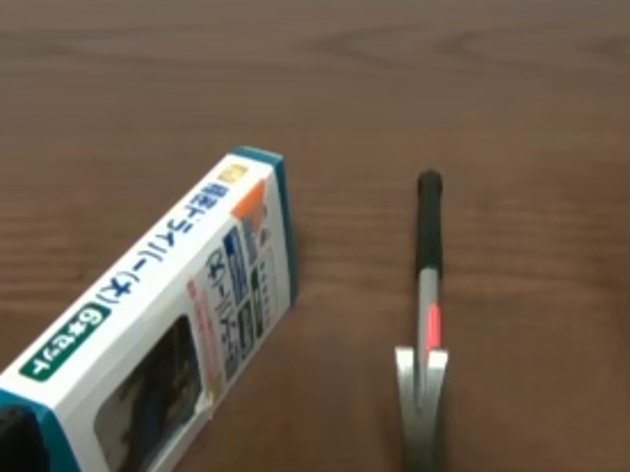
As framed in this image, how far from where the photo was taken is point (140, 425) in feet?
0.832

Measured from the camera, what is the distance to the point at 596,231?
35.8 centimetres

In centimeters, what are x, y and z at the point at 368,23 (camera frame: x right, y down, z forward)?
(4.0, -15.8, 54.7)

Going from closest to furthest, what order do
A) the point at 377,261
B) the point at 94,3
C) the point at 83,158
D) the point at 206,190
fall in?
the point at 206,190
the point at 377,261
the point at 83,158
the point at 94,3

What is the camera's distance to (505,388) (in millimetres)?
295

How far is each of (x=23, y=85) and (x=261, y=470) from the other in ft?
1.083

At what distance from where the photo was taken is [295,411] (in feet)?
0.979

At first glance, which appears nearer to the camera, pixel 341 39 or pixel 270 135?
pixel 270 135

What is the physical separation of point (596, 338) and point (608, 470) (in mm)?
64

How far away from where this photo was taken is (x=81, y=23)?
0.569 meters

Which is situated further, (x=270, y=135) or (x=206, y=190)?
(x=270, y=135)

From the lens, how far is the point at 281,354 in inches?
12.59

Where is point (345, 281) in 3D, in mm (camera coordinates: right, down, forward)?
(15, 21, 348)

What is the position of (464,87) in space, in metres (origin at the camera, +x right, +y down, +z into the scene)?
(0.097, -0.096, 0.469)

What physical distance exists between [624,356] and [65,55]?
41.4 centimetres

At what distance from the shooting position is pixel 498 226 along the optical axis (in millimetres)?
367

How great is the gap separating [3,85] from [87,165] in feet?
0.386

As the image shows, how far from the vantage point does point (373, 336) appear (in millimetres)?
323

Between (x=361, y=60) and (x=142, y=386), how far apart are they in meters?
0.318

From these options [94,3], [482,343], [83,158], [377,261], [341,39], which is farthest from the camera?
[94,3]

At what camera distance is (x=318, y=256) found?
363 mm

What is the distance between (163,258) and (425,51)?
0.316 m

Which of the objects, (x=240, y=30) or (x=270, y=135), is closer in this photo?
(x=270, y=135)
